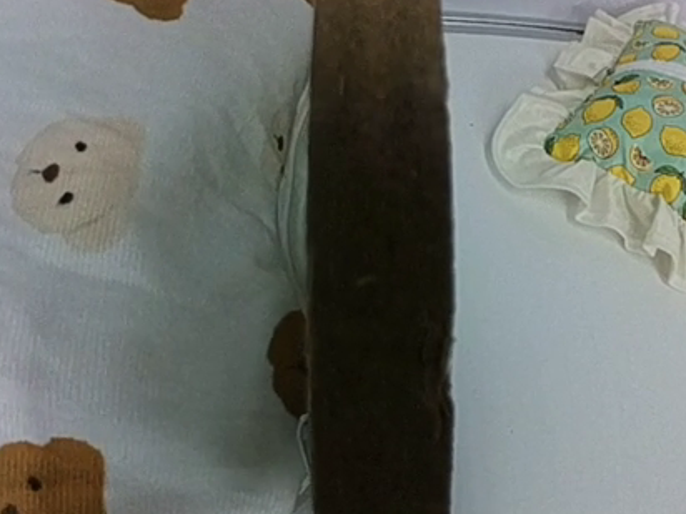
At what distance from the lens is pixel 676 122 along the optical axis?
31.4cm

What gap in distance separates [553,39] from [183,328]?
439 millimetres

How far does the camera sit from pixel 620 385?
0.29 metres

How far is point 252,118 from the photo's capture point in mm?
161

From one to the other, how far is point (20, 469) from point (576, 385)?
0.27 meters

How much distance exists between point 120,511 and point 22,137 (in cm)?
9.3

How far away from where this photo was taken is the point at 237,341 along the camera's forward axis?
5.40 inches

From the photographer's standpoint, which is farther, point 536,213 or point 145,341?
point 536,213

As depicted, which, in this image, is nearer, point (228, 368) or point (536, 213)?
point (228, 368)

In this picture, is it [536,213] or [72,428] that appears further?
[536,213]

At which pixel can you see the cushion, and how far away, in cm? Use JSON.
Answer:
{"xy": [67, 232], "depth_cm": 12.3}

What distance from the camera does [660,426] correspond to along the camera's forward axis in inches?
10.83

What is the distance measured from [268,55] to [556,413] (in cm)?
23.0

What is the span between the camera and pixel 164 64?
15.5cm

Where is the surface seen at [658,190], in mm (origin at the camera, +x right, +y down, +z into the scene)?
(193, -44, 315)

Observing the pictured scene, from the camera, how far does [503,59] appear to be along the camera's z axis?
43.3 centimetres

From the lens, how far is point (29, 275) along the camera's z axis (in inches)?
4.60

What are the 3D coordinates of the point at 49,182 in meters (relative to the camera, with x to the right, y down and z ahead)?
(-0.071, -0.019, 0.125)
